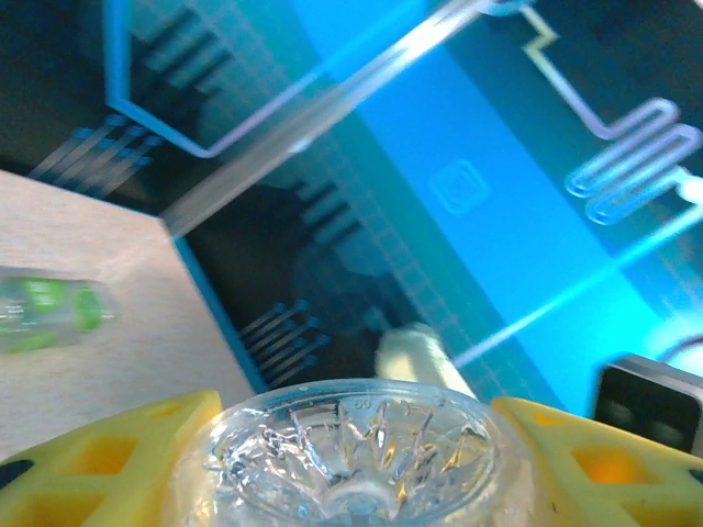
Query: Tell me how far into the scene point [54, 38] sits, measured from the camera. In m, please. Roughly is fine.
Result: 0.43
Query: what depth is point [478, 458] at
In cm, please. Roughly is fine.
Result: 7
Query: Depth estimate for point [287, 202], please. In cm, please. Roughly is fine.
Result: 80
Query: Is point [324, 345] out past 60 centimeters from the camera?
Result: yes
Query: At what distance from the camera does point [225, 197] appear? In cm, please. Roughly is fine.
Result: 81
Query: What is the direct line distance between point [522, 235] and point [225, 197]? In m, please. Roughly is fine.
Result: 0.54
